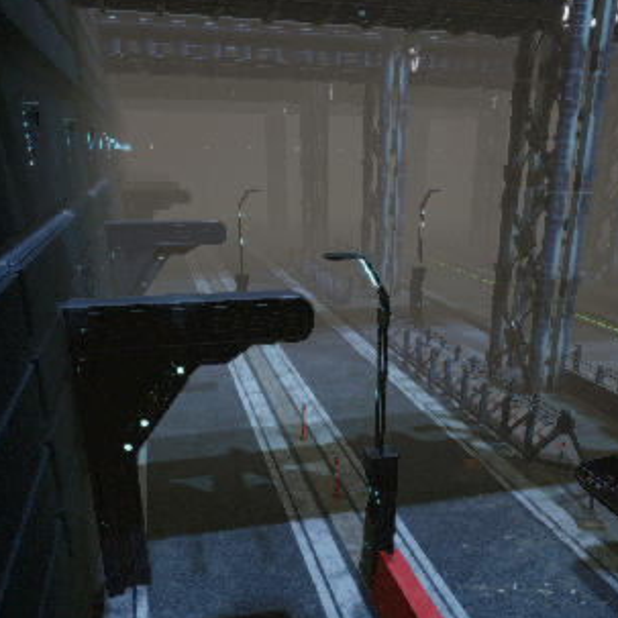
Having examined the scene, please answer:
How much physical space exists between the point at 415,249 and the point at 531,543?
45.9 m

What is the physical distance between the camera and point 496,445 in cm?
1638

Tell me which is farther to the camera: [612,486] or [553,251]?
[553,251]

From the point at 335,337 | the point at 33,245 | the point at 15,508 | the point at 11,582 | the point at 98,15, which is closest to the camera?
the point at 11,582

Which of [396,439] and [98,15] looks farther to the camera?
[98,15]

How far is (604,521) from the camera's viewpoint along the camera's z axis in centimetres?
1263

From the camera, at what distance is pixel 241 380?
21.7 meters

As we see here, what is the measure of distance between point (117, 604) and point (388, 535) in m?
4.67

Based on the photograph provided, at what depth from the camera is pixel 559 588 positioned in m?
10.5

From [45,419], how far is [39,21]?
6.67m

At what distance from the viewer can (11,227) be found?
793cm

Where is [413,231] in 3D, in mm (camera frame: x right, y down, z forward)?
(10370, -7136, 65828)

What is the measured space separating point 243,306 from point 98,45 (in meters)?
23.2

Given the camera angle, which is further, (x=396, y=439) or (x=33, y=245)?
(x=396, y=439)

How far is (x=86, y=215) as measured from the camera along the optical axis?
15080 mm

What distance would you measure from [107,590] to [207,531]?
7.70 ft

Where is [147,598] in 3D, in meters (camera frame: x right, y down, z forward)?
(-2.72, 4.90, 10.52)

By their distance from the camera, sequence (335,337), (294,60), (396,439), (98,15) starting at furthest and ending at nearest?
1. (294,60)
2. (98,15)
3. (335,337)
4. (396,439)

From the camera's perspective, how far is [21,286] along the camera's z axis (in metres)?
7.07

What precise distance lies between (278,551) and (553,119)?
206 feet

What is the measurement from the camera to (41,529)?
627cm

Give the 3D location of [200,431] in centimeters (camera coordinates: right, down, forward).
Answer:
(-290, 338, 1756)

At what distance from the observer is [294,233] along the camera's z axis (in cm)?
6359
